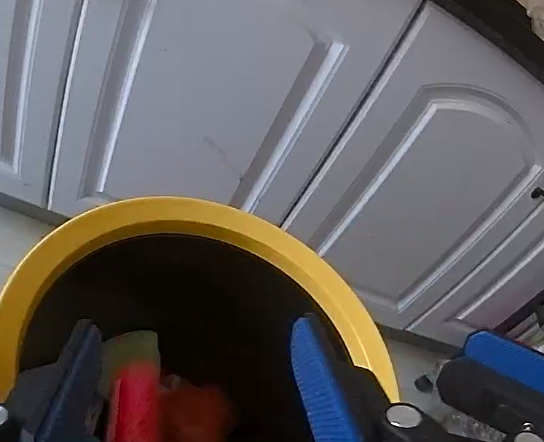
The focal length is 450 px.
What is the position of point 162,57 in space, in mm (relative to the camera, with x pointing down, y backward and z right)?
(-219, -556, -140)

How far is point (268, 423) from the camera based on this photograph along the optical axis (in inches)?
15.53

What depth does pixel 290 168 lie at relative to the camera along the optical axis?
0.681 m

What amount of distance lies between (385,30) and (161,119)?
0.338 m

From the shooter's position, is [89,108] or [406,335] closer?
[89,108]

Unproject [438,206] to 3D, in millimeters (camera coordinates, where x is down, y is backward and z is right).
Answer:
(-24, -720, 281)

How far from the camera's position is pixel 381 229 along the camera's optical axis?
2.494 ft

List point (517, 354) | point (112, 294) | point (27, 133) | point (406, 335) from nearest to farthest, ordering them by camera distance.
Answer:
point (517, 354) < point (112, 294) < point (27, 133) < point (406, 335)

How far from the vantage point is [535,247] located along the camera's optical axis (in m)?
0.780

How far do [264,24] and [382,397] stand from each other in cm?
51.8

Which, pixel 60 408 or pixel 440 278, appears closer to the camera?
pixel 60 408

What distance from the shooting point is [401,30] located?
520 mm

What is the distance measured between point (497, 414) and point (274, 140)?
548mm

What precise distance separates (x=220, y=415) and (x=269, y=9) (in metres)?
0.465

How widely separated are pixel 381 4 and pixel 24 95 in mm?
527

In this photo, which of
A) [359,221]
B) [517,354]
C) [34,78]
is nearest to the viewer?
[517,354]

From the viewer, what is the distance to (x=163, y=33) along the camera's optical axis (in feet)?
1.744

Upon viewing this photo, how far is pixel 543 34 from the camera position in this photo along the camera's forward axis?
31.07 inches

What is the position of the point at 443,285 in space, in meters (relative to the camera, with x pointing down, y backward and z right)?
(0.128, -0.864, 0.353)

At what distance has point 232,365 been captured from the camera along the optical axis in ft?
1.393

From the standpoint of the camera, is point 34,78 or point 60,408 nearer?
point 60,408

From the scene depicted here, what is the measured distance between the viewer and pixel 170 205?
32.4cm

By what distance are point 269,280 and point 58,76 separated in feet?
1.464
